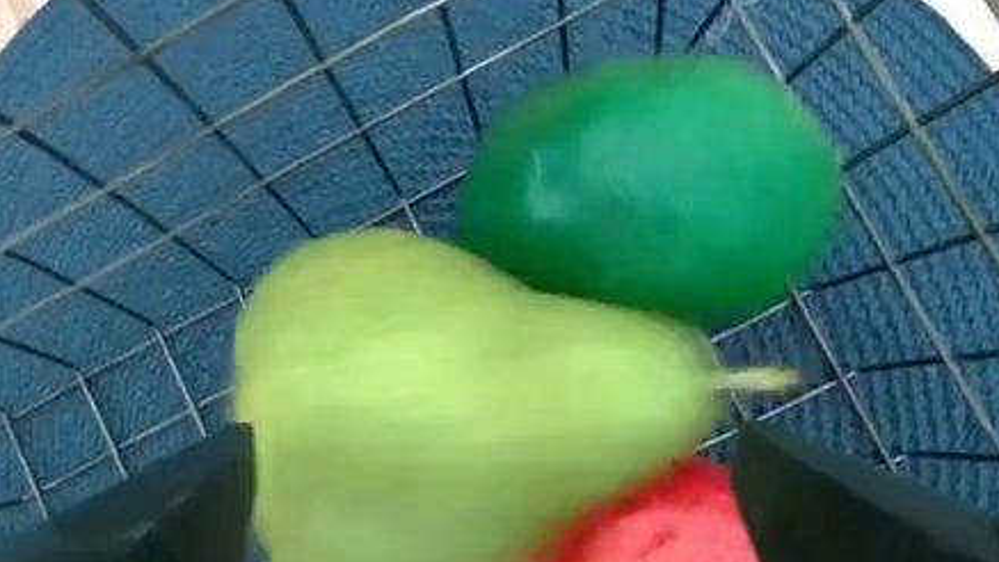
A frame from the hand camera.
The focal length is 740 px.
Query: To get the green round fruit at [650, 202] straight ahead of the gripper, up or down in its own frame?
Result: Move up.
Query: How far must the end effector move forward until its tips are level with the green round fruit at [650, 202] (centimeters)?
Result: Close to 4.3 cm.
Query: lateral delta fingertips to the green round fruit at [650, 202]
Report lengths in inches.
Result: From here, 1.3 in to the right.
